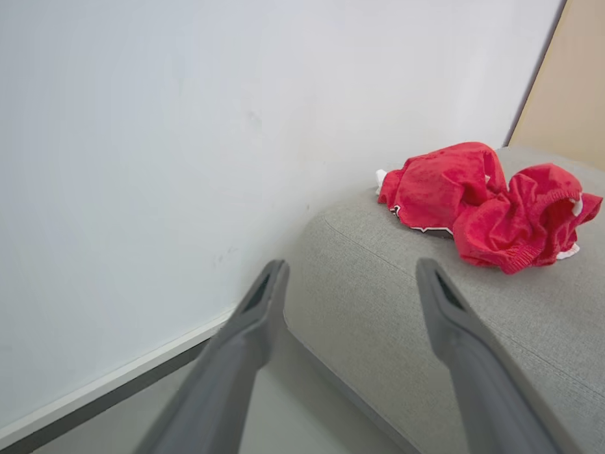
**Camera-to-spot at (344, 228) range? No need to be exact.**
I'd estimate 47 cm.

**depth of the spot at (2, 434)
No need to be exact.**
About 43 cm from the camera.

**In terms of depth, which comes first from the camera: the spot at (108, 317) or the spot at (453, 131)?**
Looks like the spot at (108, 317).

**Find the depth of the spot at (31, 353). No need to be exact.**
Close to 42 cm.

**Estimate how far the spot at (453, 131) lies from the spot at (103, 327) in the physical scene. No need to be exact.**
Approximately 102 cm.

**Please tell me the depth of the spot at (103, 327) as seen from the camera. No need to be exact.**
That's 48 cm.

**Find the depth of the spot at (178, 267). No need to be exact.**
52 cm from the camera.

